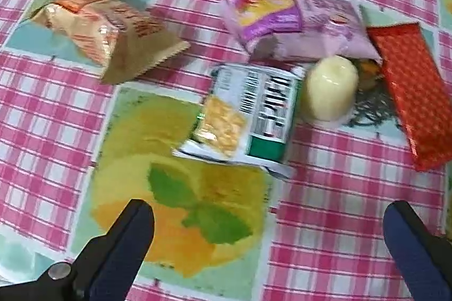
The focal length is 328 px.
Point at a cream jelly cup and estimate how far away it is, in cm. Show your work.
Pixel: (329, 86)
Edges: (303, 86), (356, 97)
Apparent size = sqrt((356 - 303)^2 + (97 - 86)^2) = 54 px
Physical size ≈ 3.4 cm
Depth = focal length * physical size / apparent size = 328 * 3.4 / 54 = 20.7 cm
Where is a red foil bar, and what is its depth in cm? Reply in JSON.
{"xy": [419, 94], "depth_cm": 22.9}
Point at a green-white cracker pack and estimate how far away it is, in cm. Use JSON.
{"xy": [246, 117], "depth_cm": 18.5}
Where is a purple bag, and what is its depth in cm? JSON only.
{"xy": [299, 28], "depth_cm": 20.1}
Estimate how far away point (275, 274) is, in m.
0.178
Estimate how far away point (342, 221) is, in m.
0.197
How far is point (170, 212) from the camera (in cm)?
18.3
